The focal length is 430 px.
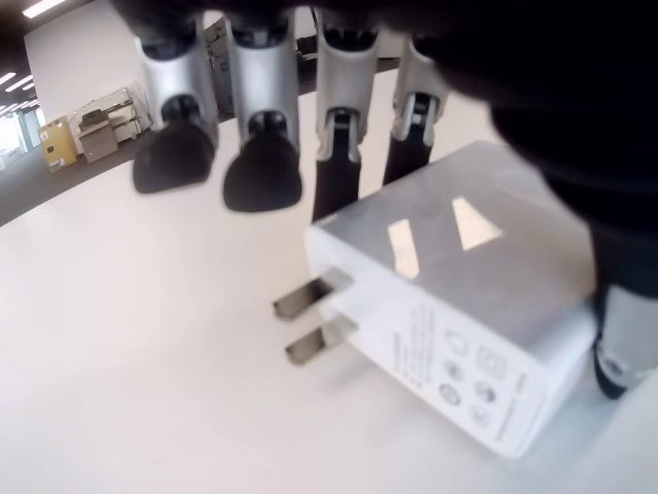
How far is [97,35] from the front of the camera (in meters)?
3.83

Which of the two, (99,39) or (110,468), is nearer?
(110,468)

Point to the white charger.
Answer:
(463, 310)

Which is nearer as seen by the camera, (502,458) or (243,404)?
(502,458)

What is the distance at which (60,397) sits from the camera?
0.369 feet

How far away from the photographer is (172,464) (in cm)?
8.7

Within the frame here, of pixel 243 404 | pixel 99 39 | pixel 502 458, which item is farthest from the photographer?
pixel 99 39

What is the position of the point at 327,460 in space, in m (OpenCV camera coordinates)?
(0.000, 0.043, 0.082)

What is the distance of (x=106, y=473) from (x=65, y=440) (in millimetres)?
23

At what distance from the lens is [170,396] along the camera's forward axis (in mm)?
107

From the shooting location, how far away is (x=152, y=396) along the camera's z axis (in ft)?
0.35

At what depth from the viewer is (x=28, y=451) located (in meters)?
0.09

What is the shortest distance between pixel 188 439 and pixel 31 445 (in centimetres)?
6.0

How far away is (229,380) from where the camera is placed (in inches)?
4.30

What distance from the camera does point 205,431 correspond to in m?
0.10

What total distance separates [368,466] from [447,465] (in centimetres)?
1.6

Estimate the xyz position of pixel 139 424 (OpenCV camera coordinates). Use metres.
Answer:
(-0.051, 0.046, 0.100)
